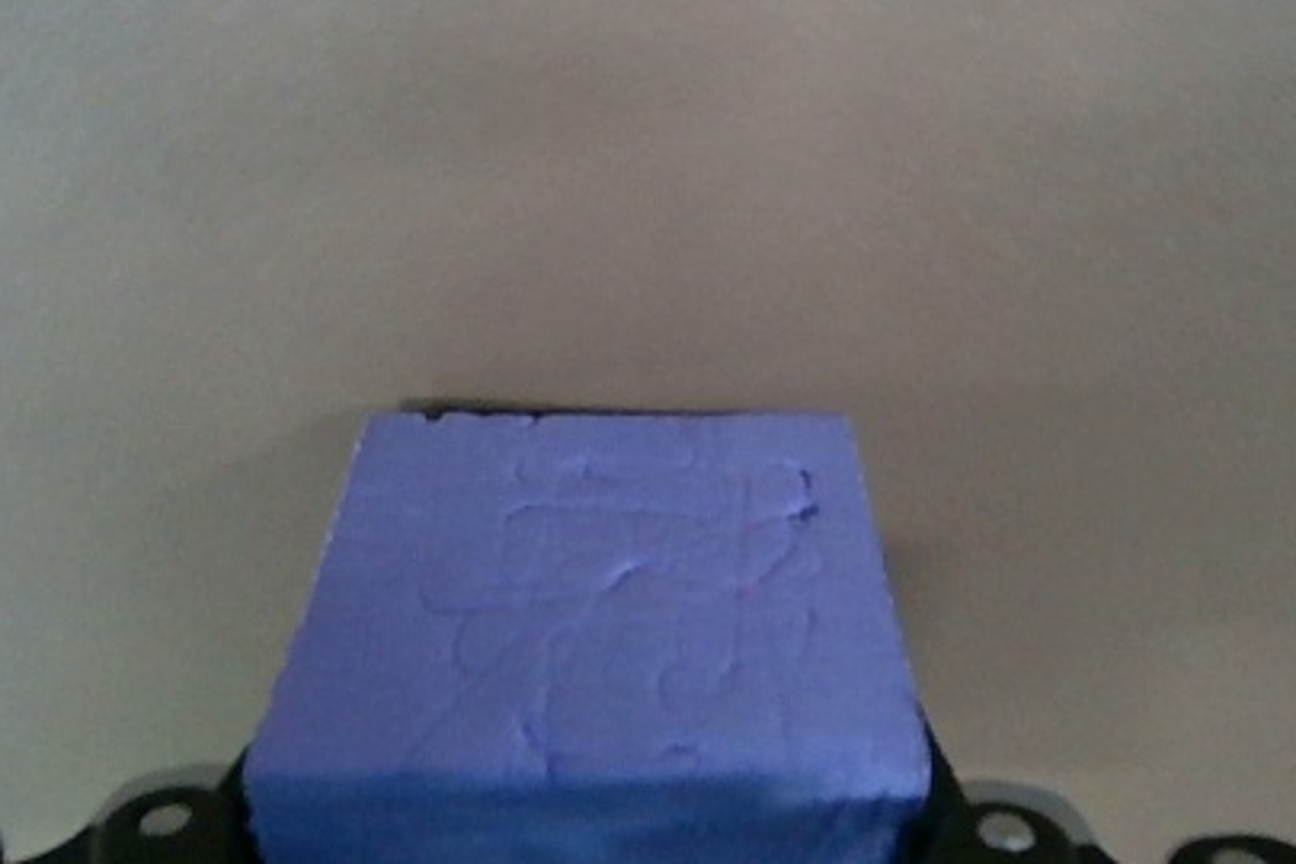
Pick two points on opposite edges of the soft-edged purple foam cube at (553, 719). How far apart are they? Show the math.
Actual size ~ 6.0 cm
Endpoints: (267, 719), (919, 719)
Apparent size = 919 - 267 = 652 px
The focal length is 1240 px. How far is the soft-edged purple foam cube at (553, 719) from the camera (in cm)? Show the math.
Distance = focal length * actual size / apparent size = 1240 * 6.0 / 652 = 11.4 cm
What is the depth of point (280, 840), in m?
0.11
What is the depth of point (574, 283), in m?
0.15
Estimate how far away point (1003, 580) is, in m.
0.17
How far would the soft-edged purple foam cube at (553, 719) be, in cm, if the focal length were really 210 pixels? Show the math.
Distance = focal length * actual size / apparent size = 210 * 6.0 / 652 = 1.9 cm
